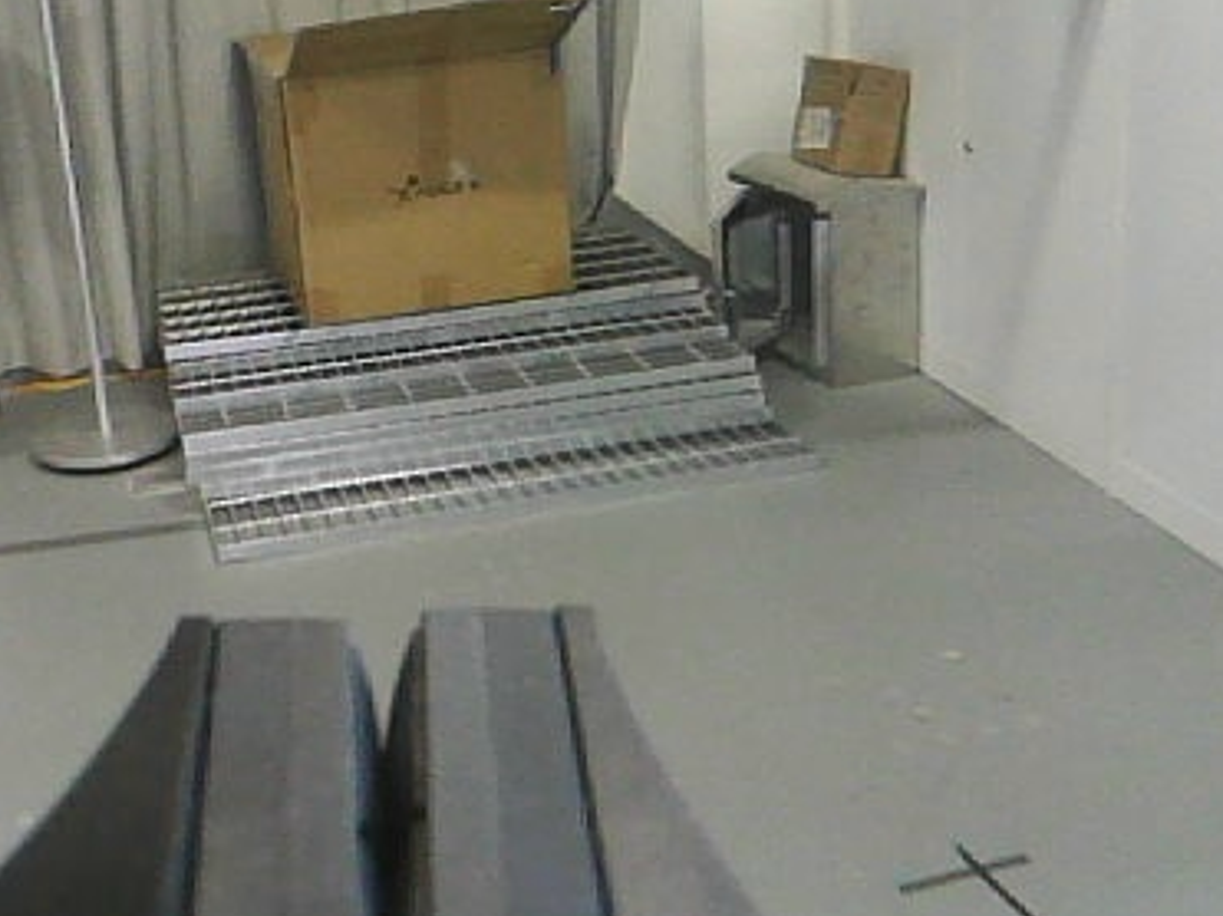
Is the width of the cardboard box at (855, 103) above 0.3 feet? Reply YES or NO. YES.
How far is the cardboard box at (855, 103) from me, looking through this camera (feet)? 9.4
